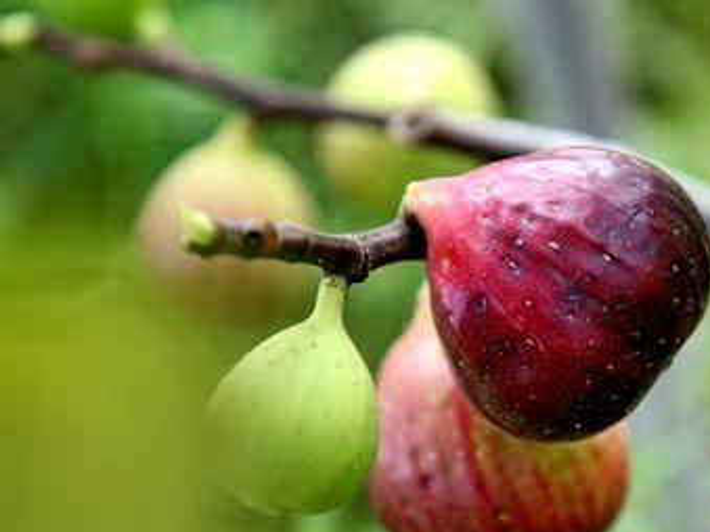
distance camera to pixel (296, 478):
36.0cm
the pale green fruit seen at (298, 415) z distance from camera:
36.1cm
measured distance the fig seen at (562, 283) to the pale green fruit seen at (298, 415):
5.2cm
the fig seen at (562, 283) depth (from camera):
38.3cm
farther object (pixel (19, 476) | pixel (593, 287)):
Pixel (593, 287)
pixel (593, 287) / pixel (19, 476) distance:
16.0cm
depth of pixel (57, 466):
23.5cm
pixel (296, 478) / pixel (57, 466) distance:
12.6cm
